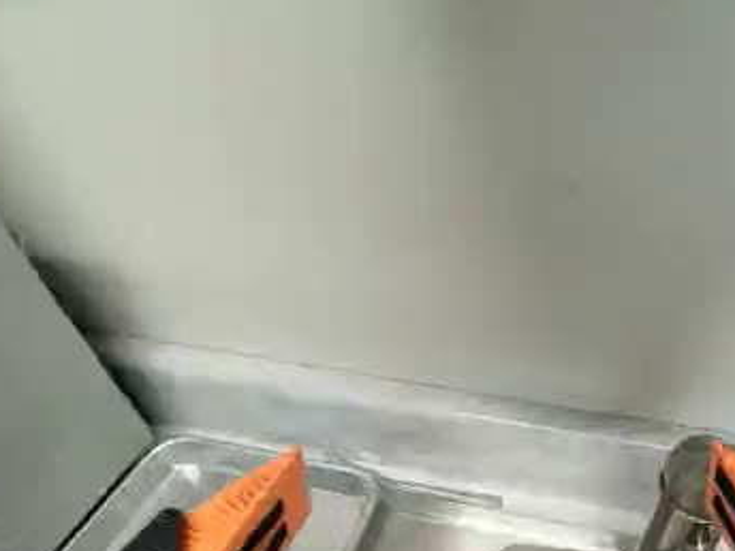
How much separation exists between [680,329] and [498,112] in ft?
0.632

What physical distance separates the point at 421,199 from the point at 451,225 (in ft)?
0.085

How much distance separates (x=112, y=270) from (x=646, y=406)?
1.587 ft

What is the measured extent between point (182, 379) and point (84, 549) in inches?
6.31

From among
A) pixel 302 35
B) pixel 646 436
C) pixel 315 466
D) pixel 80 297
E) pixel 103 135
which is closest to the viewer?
pixel 302 35

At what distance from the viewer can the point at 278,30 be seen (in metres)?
0.332

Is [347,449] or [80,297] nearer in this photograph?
[347,449]

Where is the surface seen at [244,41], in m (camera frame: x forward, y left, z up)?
(0.345, 0.066, 0.134)

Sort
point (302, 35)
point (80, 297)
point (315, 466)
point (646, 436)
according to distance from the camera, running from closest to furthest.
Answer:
point (302, 35) → point (646, 436) → point (315, 466) → point (80, 297)

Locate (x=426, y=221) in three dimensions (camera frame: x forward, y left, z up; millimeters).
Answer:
(359, -41, 37)

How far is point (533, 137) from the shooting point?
0.297 meters

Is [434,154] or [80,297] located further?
[80,297]

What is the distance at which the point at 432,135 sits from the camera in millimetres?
324

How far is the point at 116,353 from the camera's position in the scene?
1.887ft

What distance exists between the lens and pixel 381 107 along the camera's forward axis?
32.9cm

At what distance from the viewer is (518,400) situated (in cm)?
42.0

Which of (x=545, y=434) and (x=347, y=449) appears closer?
(x=545, y=434)

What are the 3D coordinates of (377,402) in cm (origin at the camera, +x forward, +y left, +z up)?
(46.1, -0.8, -11.5)

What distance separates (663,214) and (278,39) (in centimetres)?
24.7

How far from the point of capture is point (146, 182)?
0.448 m

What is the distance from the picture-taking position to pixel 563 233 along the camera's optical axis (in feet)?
1.047

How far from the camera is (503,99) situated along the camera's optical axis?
293 millimetres

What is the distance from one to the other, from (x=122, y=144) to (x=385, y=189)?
19.9 centimetres
